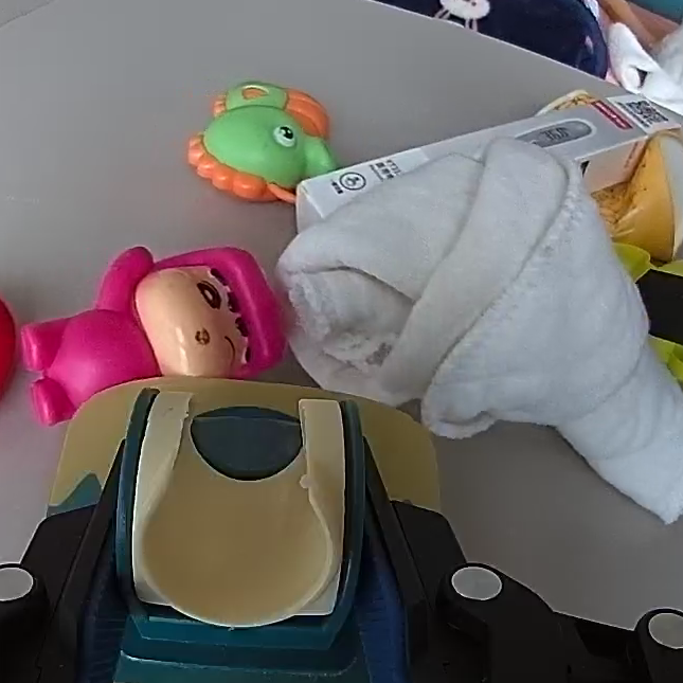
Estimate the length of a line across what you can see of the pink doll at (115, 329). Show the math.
True span: about 6.1 cm
Endpoints: (22, 352), (272, 293)
Span in the image = sqrt((272 - 22)^2 + (352 - 293)^2) = 257 px
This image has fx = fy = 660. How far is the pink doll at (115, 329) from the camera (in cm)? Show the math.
Distance from the camera = focal length * true span / span in the image = 660 * 6.1 / 257 = 15.7 cm
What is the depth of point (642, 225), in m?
0.21
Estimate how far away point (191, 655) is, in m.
0.10
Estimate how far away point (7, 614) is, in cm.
6.8
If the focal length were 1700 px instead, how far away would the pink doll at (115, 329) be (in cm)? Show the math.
Distance from the camera = focal length * true span / span in the image = 1700 * 6.1 / 257 = 40.4 cm
